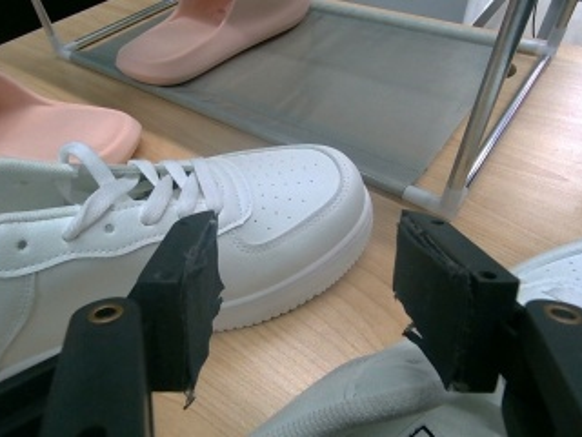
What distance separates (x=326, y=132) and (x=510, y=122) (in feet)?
0.491

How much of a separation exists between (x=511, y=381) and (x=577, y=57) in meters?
0.444

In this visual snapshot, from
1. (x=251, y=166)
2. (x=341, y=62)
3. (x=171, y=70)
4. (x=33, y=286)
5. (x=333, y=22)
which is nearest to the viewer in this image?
(x=33, y=286)

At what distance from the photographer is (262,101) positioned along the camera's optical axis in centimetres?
37.2

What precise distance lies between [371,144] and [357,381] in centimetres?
24.4

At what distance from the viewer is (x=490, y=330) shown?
0.073 m

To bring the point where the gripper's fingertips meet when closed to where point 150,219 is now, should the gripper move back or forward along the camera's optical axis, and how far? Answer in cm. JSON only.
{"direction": "forward", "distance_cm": 5.4}

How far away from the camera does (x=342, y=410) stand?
0.098 metres

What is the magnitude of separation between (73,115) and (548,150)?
0.387 metres

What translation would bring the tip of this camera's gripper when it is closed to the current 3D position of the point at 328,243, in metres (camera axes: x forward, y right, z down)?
(0.098, 0.016, 0.007)

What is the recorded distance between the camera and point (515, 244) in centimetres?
25.3

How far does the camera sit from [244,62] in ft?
1.392

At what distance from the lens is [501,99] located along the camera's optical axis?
1.171 ft

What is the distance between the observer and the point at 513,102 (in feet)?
1.124

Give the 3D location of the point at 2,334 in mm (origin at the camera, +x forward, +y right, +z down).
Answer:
(151, -114, 46)

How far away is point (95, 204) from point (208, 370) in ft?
0.349

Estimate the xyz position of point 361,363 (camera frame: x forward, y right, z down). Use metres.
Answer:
(0.111, 0.019, 0.040)

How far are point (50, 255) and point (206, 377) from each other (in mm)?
103

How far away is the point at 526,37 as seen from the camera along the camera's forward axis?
41.4 cm

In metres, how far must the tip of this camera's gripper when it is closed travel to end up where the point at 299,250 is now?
0.090

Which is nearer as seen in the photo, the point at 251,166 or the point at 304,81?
the point at 251,166

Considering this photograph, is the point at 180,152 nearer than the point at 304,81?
Yes

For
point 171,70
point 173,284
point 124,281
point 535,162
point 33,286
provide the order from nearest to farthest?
point 173,284 → point 33,286 → point 124,281 → point 535,162 → point 171,70

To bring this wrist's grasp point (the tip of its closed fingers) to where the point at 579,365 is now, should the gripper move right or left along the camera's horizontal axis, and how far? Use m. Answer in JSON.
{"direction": "right", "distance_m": 0.036}

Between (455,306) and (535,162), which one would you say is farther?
(535,162)

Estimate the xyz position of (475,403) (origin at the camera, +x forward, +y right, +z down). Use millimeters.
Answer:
(113, 52, 52)

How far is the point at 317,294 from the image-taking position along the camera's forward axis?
22.6 cm
